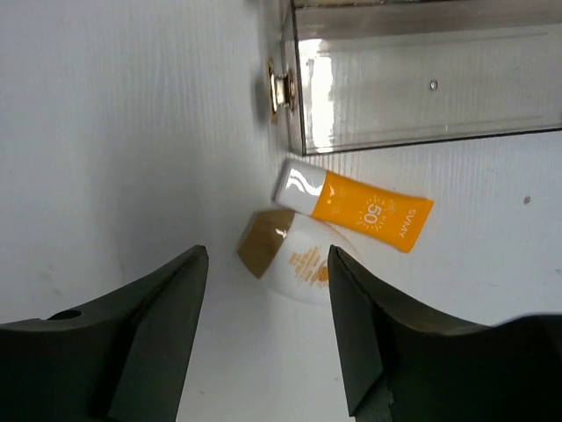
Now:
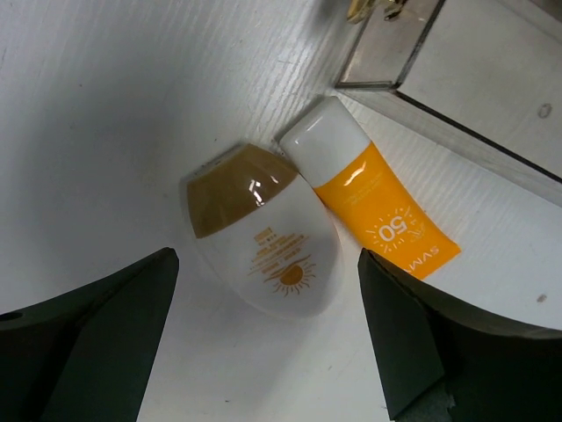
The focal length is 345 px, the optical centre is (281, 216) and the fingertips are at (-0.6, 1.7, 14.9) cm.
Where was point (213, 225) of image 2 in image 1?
[263, 267]
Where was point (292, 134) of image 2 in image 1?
[279, 193]
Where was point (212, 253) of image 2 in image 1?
[272, 283]
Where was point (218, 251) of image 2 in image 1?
[274, 280]
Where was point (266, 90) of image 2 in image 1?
[253, 176]
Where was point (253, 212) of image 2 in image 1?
[280, 248]
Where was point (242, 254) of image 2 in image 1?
[288, 275]
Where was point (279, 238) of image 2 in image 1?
[303, 255]
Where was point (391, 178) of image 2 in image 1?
[352, 185]
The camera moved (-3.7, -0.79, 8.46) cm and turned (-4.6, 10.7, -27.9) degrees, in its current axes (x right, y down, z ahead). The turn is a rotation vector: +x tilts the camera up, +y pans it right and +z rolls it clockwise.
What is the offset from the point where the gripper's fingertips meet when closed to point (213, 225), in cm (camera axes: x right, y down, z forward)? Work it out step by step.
In image 1: (263, 267)
Lens distortion: small
With the camera's turn undone = (263, 267) rotated by (4.6, -10.7, 27.9) degrees = (184, 211)
Parallax in x = 184 - 213 = -29 px
Pixels from centre = 184 - 281 = -97 px
Depth = (focal length * move right - pixels from centre * move ahead) / parallax = (345 * (-3.7) - (-97) * 8.46) / (-29) = (-1276.5 - (-820.62)) / (-29) = -455.88 / (-29) = 15.7 cm
Right of the camera = (x - centre x) * depth / focal length = (213 - 281) * 15.7 / 345 = -3.1 cm
Down from the camera = (y - centre y) * depth / focal length = (225 - 216) * 15.7 / 345 = 0.4 cm
From the fingertips = (right, down, depth) - fingertips = (-3.1, 0.4, 15.7) - (-0.6, 1.7, 14.9) = (-2.5, -1.3, 0.8) cm
Between the fingers? maybe
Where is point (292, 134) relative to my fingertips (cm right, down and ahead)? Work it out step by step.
In image 1: (279, 193)
Lens distortion: small
With the camera's turn undone = (279, 193) rotated by (4.6, -10.7, 27.9) degrees = (234, 152)
Parallax in x = 234 - 292 = -58 px
Pixels from centre = 234 - 281 = -47 px
Depth = (focal length * move right - pixels from centre * move ahead) / parallax = (345 * (-3.7) - (-47) * 8.46) / (-58) = (-1276.5 - (-397.62)) / (-58) = -878.88 / (-58) = 15.2 cm
Right of the camera = (x - centre x) * depth / focal length = (292 - 281) * 15.2 / 345 = 0.5 cm
Down from the camera = (y - centre y) * depth / focal length = (134 - 216) * 15.2 / 345 = -3.6 cm
From the fingertips = (right, down, depth) - fingertips = (0.5, -3.6, 15.2) - (-0.6, 1.7, 14.9) = (1.1, -5.3, 0.3) cm
Between the fingers? no
